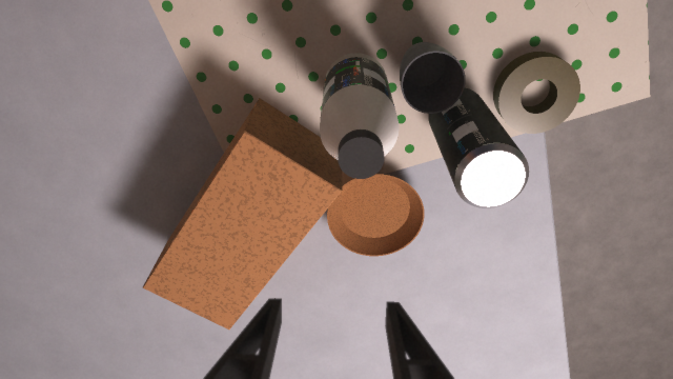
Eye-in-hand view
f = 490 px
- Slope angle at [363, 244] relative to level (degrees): 54
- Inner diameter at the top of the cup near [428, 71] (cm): 5
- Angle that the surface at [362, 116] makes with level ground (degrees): 63
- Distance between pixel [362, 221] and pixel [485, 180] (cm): 19
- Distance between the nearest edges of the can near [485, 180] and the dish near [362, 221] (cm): 5
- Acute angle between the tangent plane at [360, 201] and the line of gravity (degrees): 90
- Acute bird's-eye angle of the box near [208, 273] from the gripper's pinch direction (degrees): 57
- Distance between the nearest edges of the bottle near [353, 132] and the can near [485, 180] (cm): 4
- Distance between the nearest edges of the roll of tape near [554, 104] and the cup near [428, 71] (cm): 5
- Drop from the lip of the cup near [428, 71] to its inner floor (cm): 5
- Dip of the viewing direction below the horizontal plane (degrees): 61
